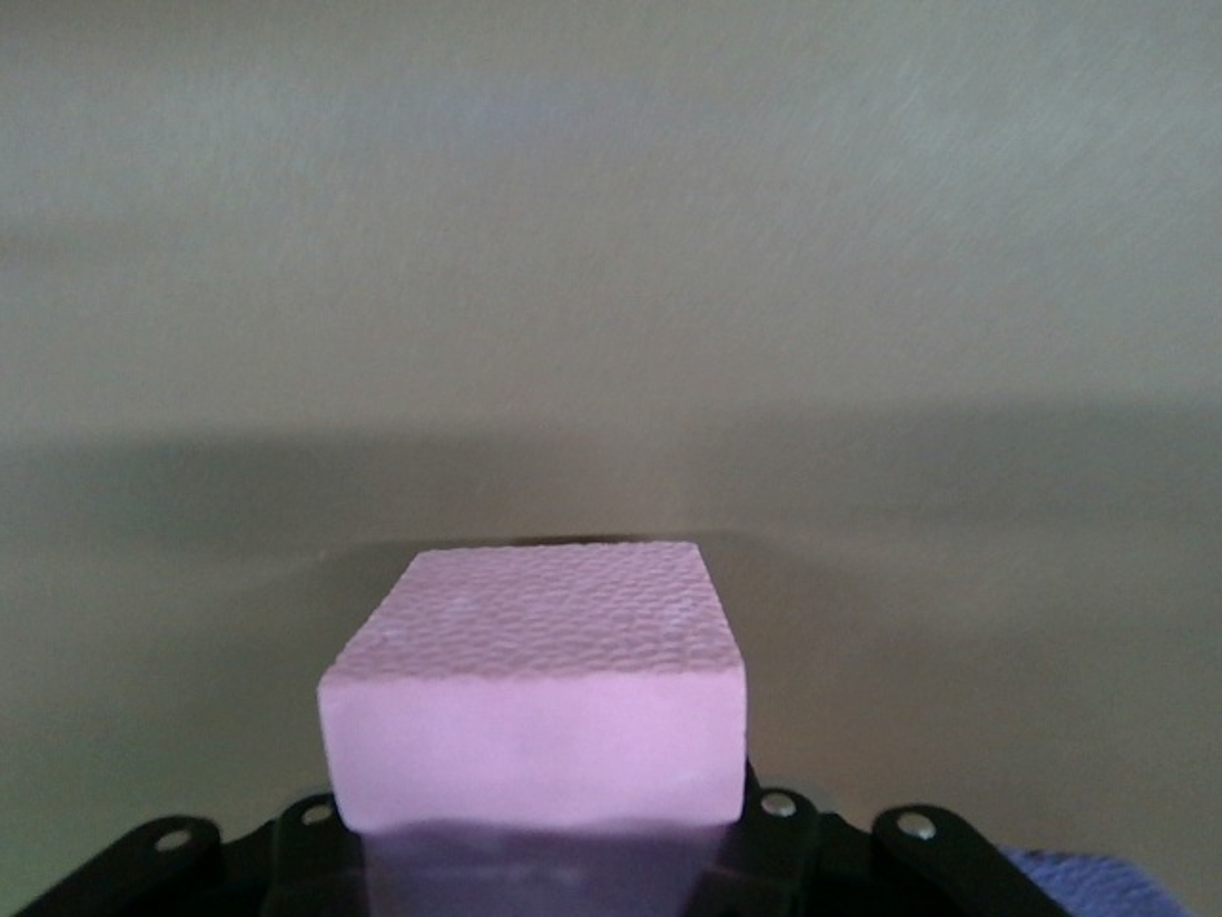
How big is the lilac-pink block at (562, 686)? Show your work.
Physical span: about 5.7 cm
Opposite edges: (319, 693), (743, 681)
Span in the image = sqrt((743 - 319)^2 + (693 - 681)^2) = 424 px
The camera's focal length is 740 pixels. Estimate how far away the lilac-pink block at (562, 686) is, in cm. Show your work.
Distance = focal length * physical span / span in the image = 740 * 5.7 / 424 = 9.9 cm
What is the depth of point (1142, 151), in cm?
16.9
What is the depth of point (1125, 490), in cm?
18.4
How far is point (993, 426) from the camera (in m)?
0.183
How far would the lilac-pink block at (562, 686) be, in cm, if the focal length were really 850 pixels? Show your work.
Distance = focal length * physical span / span in the image = 850 * 5.7 / 424 = 11.4 cm
